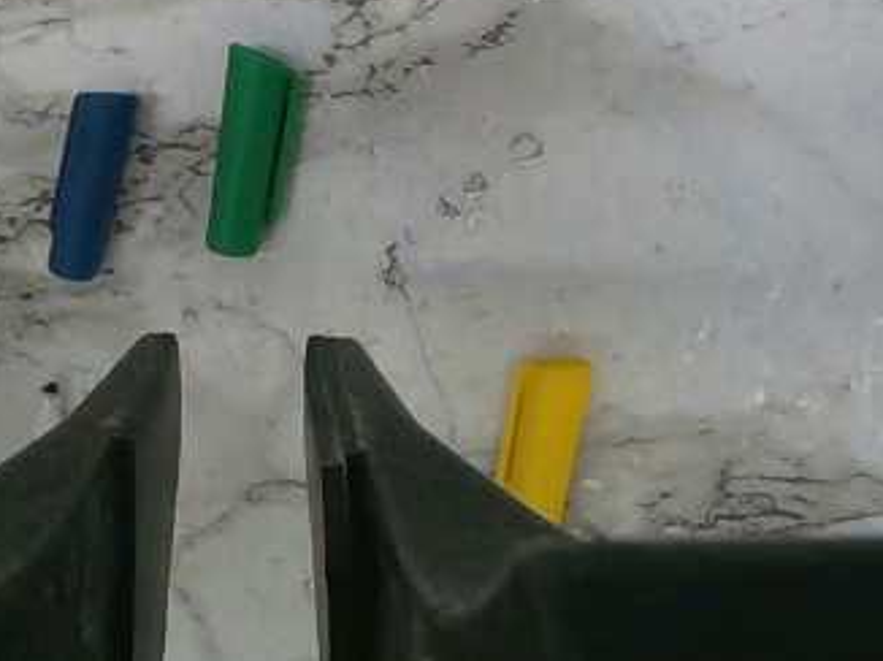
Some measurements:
I want a half-size crop that includes the green cap at (266, 90). Which half do I discard, left or right? right
Trimming the picture strip by strip from its bottom, does the yellow cap at (548, 396) survive longer than the blue cap at (104, 117)? no
Supposing the image were spun a quarter turn twice, would the blue cap at (104, 117) lie to the right or left of the green cap at (266, 90)? right
After applying np.flipud to the image, which would appear lower, the yellow cap at (548, 396) or the blue cap at (104, 117)? the blue cap
If the left and right halves of the photo were swapped, would the blue cap at (104, 117) end up in the right half? yes
